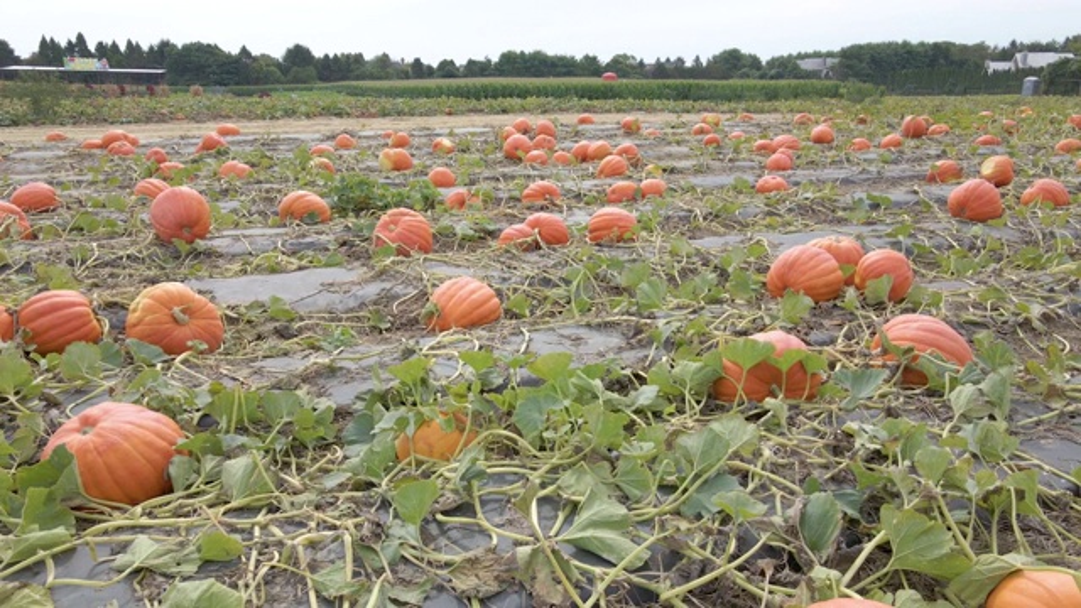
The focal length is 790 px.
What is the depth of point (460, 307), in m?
3.40
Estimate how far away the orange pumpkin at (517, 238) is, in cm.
464.1
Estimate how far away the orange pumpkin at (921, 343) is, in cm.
264.8
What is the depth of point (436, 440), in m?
2.09
